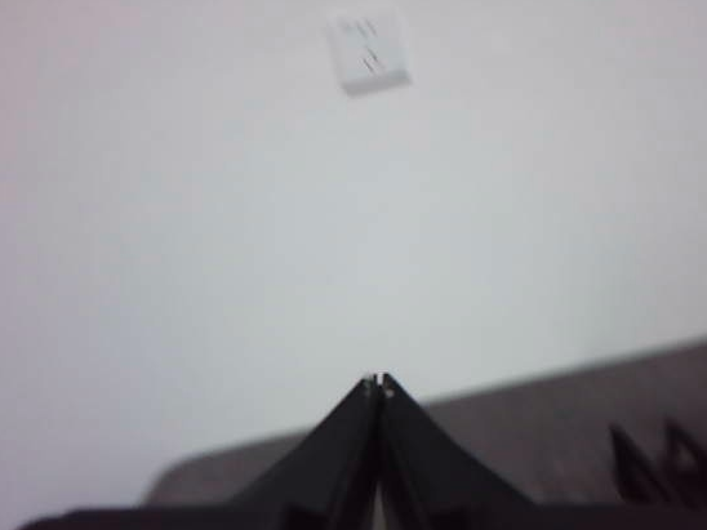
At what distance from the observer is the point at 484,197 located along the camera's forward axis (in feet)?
2.68

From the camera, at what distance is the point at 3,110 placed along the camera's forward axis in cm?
77.8

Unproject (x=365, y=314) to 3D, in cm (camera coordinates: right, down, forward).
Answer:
(1.8, 7.1, 84.6)

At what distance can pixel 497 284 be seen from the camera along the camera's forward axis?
0.84 m

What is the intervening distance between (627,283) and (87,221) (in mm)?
768

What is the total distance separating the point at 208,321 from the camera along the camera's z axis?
84.0cm

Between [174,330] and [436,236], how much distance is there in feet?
1.29

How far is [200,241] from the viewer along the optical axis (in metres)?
0.82

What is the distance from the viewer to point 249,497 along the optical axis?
0.265 feet

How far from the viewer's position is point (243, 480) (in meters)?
0.79

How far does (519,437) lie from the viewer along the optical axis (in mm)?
732

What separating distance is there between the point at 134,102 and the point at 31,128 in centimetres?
13.7

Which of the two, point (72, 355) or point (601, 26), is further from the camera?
point (72, 355)

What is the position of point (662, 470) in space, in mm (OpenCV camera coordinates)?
(304, 202, 565)

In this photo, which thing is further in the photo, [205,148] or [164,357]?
[164,357]

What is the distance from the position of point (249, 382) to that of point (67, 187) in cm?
36.1

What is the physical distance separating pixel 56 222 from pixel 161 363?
0.778 feet

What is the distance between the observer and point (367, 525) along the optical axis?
11.6 cm

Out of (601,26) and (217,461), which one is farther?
(217,461)

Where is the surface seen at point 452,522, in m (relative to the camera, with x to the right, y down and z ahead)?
(0.011, 0.028, 0.063)

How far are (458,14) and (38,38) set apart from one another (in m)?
0.54
